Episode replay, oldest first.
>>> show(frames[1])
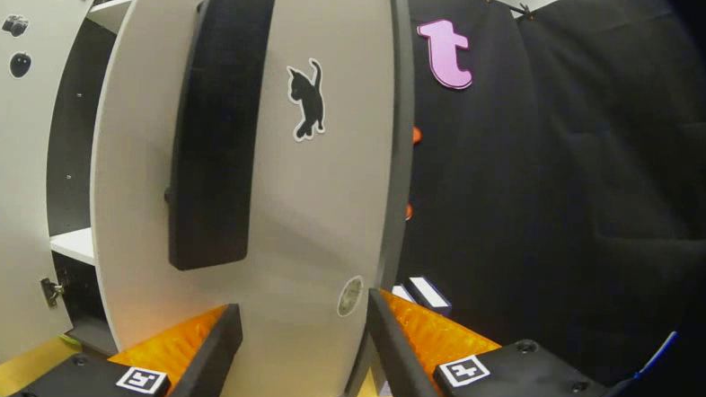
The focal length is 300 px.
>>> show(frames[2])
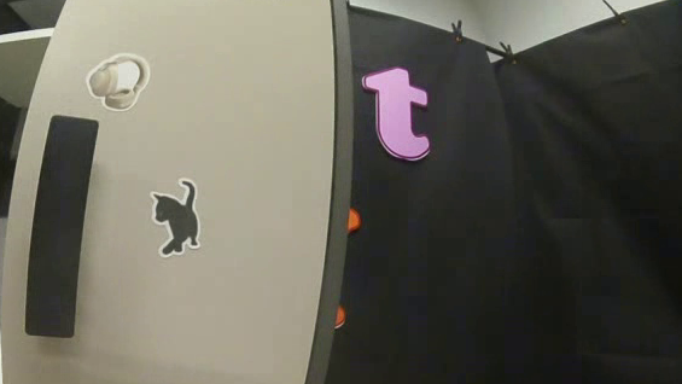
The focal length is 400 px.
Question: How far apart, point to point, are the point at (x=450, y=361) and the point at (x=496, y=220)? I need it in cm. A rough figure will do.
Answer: 44 cm.

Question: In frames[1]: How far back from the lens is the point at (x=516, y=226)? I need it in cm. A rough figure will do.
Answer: 89 cm.

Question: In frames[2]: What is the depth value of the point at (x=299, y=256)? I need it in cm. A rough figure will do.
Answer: 34 cm.

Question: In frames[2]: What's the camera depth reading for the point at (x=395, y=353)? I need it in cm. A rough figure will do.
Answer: 89 cm.

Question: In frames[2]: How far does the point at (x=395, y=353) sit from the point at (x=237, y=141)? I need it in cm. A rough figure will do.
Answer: 78 cm.

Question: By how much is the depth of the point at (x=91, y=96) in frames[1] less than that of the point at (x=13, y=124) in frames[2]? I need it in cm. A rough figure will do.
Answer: 19 cm.

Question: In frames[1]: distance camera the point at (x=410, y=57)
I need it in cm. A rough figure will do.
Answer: 29 cm.

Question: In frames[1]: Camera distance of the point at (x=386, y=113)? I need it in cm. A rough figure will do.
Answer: 28 cm.

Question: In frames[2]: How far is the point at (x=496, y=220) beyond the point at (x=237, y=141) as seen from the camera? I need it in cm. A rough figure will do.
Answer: 70 cm.

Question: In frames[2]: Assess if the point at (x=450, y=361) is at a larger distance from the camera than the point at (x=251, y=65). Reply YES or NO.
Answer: YES.

